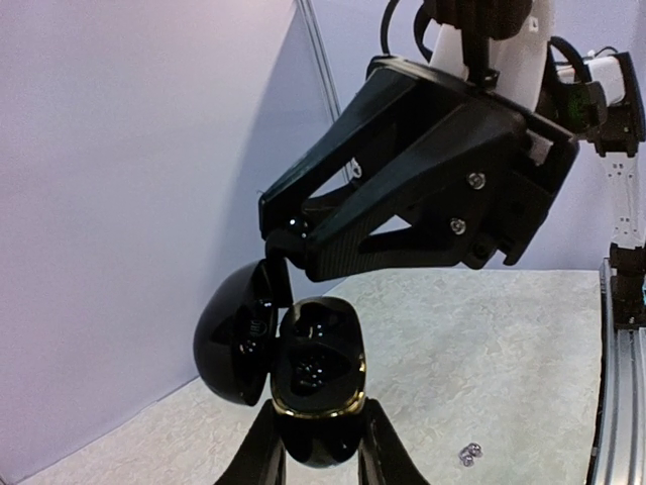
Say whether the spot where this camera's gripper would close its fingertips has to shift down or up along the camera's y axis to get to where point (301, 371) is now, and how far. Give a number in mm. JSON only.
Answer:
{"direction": "up", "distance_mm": 19}

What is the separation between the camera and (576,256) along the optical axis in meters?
0.702

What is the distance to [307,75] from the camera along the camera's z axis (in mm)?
968

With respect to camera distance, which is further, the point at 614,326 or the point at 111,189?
the point at 111,189

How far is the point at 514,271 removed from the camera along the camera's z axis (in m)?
0.762

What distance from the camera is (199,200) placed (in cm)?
71.5

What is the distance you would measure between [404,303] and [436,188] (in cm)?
71.8

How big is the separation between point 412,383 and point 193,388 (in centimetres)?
43.2

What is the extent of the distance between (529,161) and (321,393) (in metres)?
0.108

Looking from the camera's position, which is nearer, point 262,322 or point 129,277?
point 262,322

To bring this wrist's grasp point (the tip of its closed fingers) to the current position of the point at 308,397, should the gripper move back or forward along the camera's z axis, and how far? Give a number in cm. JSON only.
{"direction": "back", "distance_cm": 1.7}

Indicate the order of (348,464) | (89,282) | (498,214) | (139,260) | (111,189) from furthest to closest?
1. (139,260)
2. (111,189)
3. (89,282)
4. (348,464)
5. (498,214)

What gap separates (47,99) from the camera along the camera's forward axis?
0.464m

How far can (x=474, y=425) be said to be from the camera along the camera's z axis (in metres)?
0.380

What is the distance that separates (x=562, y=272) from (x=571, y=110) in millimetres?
661

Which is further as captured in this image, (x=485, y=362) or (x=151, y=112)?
(x=151, y=112)

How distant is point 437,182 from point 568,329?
0.592m

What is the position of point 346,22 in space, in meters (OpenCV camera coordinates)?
(0.081, -0.652, 0.903)

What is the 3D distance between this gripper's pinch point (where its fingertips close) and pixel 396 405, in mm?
439

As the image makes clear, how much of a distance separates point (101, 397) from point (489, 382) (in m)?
0.696

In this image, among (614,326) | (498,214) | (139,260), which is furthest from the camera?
(139,260)

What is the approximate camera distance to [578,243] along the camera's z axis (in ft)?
2.262

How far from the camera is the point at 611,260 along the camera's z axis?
46.2 centimetres

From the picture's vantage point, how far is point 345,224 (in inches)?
3.58

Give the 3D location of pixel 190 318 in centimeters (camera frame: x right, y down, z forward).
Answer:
(-27.9, 17.3, 69.1)

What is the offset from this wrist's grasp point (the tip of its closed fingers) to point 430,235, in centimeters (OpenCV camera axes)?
(4.3, -5.3, 3.7)

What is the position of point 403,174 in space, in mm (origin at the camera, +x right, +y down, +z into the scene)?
(23, -18, 94)
